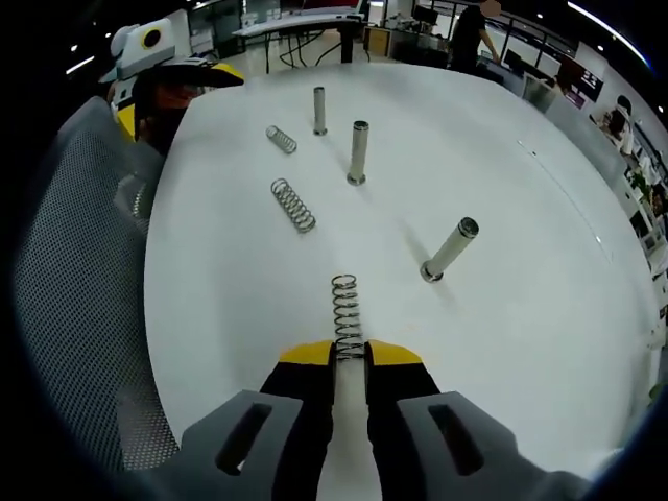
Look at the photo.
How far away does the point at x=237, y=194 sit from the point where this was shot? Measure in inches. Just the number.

7.2

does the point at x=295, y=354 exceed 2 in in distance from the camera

Yes

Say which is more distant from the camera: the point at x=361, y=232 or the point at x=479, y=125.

point at x=479, y=125

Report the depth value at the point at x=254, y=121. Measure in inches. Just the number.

10.3

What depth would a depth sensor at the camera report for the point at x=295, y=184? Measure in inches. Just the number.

7.4

